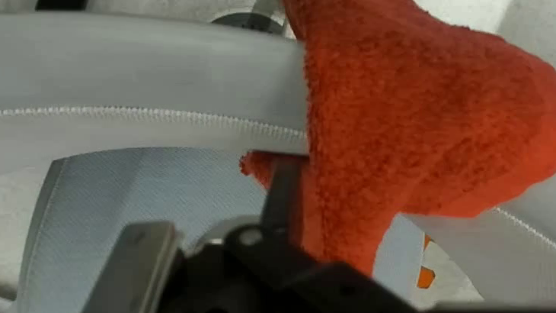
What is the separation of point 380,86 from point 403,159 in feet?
0.082

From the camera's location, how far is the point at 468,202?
18.2cm

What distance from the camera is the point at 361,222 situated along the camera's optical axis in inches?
7.01

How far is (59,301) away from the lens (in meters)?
0.717

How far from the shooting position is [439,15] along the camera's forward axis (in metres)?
1.025

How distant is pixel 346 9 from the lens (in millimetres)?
199

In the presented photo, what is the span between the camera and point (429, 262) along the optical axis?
117.5cm

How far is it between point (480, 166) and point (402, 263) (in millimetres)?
543

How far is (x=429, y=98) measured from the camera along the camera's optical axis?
175 mm

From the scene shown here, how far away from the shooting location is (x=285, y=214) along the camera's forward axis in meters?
0.126

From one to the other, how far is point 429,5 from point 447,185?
3.027 ft

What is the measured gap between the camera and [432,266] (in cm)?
117.8

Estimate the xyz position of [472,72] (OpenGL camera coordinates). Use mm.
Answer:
(63, 27, -174)

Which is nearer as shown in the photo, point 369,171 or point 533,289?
point 369,171

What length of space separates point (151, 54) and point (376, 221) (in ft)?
0.323

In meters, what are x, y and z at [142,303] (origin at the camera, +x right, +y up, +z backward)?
(-0.022, -0.024, -0.099)

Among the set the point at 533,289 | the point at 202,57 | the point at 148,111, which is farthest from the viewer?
the point at 533,289

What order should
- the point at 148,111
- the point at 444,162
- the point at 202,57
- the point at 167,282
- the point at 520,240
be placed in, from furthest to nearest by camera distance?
the point at 520,240 → the point at 148,111 → the point at 202,57 → the point at 444,162 → the point at 167,282

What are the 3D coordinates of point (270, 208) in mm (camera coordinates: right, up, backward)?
(-1, -12, -132)

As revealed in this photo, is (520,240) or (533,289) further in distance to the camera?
(533,289)

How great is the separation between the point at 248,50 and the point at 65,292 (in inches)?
23.68

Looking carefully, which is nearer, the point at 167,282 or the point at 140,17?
the point at 167,282
